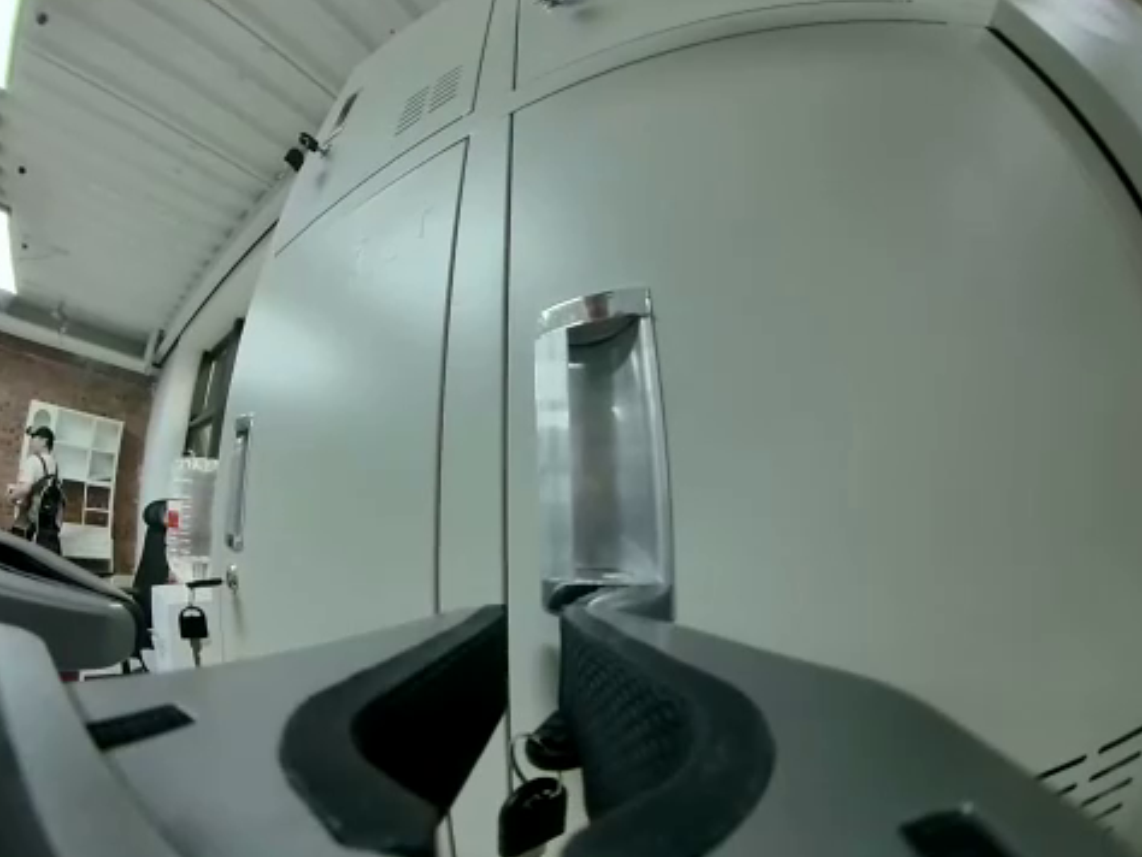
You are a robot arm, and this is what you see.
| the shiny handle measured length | 9.6 centimeters. |
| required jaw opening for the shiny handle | 4.1 centimeters. |
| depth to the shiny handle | 11.0 centimeters. |
